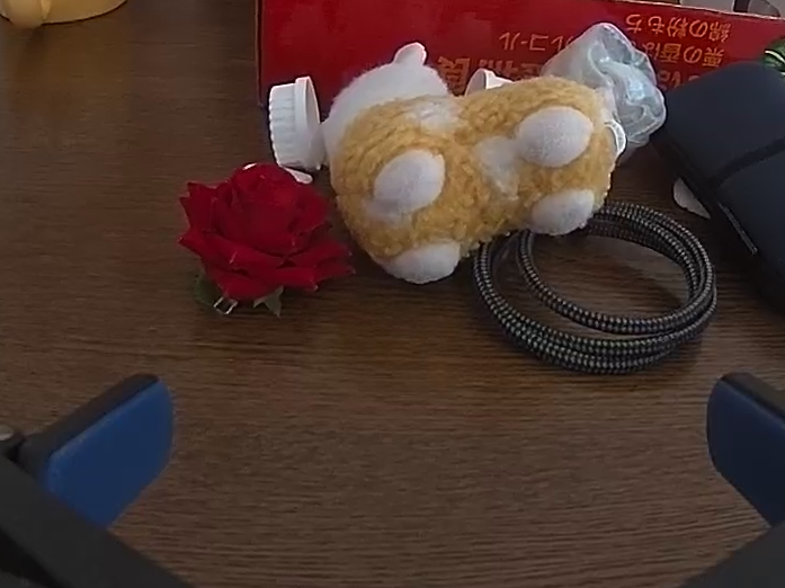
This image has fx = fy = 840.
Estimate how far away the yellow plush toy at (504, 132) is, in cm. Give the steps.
Physical size ~ 10.3 cm
Endpoints: (334, 197), (607, 94)
Size in pixels = sqrt((607 - 334)**2 + (197 - 94)**2) = 292 px
Distance from the camera = focal length * physical size / size in pixels = 840 * 10.3 / 292 = 29.6 cm
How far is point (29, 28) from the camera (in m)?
0.47
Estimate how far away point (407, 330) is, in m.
0.29
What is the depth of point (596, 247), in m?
0.34
